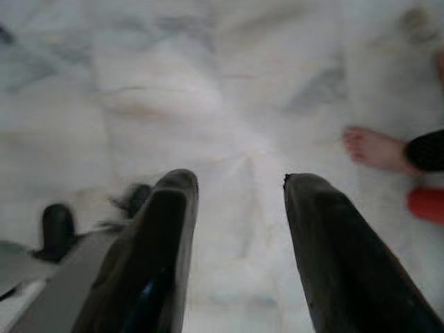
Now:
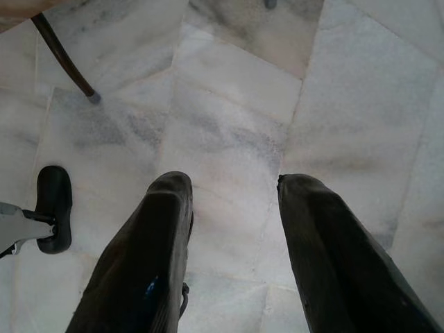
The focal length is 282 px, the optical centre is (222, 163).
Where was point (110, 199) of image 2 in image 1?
[65, 129]
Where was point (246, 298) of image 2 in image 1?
[232, 173]
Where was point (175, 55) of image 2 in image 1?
out of view
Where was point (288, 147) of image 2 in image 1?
[215, 18]
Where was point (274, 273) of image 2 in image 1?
[248, 140]
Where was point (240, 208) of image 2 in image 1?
[192, 91]
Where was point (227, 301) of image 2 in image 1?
[215, 182]
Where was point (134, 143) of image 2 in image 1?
[66, 67]
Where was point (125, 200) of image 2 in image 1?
[80, 124]
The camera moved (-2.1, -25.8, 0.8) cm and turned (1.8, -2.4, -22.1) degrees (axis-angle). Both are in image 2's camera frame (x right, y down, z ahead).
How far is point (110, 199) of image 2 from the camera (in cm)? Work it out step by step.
Same point in image 1: (65, 129)
Lens distortion: small
Corrected for the turn = (65, 129) rotated by (-1.8, 2.4, 22.1) degrees = (103, 86)
Shift in y = 86 - 199 = -113 px
Pixels from centre = 86 - 163 = -77 px
Depth = (focal length * move down - pixels from centre * move ahead) / shift = (282 * (-25.8) - (-77) * 0.8) / (-113) = (-7275.6 - (-61.6)) / (-113) = -7214 / (-113) = 63.8 cm
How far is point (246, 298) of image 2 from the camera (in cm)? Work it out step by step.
Same point in image 1: (232, 173)
Lens distortion: small
Corrected for the turn = (232, 173) rotated by (-1.8, 2.4, 22.1) degrees = (237, 187)
Shift in y = 187 - 298 = -111 px
Pixels from centre = 187 - 163 = 24 px
Depth = (focal length * move down - pixels from centre * move ahead) / shift = (282 * (-25.8) - 24 * 0.8) / (-111) = (-7275.6 - 19.2) / (-111) = -7294.8 / (-111) = 65.7 cm
